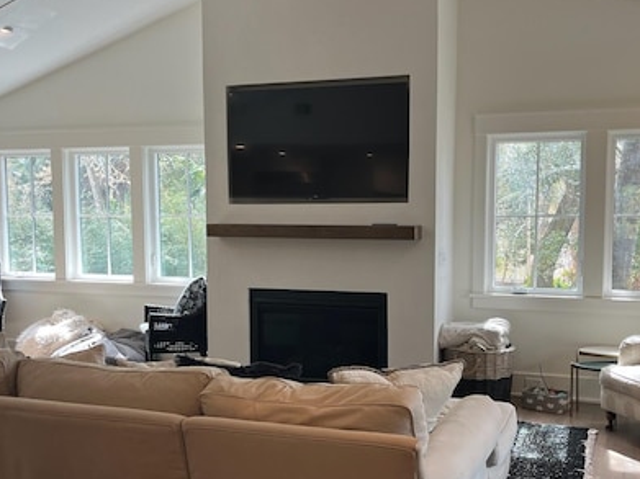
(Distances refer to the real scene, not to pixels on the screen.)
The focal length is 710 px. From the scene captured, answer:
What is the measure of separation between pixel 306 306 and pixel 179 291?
1.76 m

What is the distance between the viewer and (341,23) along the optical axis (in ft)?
17.3

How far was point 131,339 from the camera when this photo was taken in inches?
254

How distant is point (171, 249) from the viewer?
6.81 m

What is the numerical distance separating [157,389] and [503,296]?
142 inches

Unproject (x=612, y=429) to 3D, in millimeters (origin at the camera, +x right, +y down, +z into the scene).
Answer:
(1929, 1249, 4531)

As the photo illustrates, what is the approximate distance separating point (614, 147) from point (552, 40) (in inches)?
36.3

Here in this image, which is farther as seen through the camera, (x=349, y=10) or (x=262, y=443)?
(x=349, y=10)

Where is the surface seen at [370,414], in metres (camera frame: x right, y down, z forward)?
(0.16, 0.54, 2.18)

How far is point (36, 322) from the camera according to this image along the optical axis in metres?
7.03

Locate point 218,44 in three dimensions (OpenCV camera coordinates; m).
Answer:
(-0.77, -1.49, 5.64)

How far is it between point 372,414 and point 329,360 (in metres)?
3.23

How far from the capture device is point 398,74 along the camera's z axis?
5113mm

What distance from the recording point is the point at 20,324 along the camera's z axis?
740cm

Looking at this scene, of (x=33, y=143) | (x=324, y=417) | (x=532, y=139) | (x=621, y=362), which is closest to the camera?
(x=324, y=417)

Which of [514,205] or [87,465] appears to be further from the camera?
[514,205]

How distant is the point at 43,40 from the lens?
6.37 metres

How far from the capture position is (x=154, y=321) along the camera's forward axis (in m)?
5.89

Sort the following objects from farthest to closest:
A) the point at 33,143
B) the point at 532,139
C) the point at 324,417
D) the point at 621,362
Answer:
the point at 33,143, the point at 532,139, the point at 621,362, the point at 324,417

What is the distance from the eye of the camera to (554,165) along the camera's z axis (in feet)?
17.7

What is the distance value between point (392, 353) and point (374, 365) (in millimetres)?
178

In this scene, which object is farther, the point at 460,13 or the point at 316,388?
the point at 460,13

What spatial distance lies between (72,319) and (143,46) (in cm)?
258
